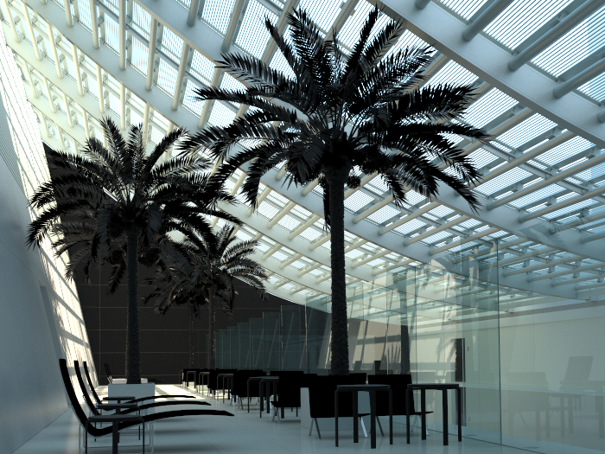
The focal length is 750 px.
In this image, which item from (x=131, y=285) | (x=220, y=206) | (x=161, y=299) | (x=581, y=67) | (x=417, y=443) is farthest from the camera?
(x=161, y=299)

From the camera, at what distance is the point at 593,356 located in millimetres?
7444

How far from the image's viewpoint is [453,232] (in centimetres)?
2272

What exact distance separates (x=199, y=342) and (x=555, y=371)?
115 feet

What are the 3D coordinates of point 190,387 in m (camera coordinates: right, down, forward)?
(-5.15, 7.37, 34.21)

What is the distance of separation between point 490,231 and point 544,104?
823cm

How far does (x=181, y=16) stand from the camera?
18605 millimetres

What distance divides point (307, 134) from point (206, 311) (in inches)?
1258

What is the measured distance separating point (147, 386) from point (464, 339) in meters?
9.32

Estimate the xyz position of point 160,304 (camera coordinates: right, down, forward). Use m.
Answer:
(-7.08, 3.90, 37.74)

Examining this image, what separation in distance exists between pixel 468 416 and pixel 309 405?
2605mm

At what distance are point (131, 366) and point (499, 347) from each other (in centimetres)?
1009

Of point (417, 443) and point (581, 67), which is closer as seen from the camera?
point (417, 443)

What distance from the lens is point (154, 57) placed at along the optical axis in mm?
21920

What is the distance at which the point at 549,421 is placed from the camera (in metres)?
8.14

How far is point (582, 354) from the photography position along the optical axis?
25.0 feet

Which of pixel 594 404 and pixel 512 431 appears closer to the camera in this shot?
pixel 594 404

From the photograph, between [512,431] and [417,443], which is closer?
[512,431]

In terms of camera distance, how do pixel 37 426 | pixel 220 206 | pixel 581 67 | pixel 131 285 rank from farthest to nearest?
1. pixel 220 206
2. pixel 131 285
3. pixel 581 67
4. pixel 37 426

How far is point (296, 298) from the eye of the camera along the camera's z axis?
42928 mm

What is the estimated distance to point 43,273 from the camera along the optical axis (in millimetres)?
20930

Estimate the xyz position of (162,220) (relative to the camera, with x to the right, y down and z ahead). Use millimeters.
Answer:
(-3228, -128, 17724)

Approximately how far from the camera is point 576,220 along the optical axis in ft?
26.0
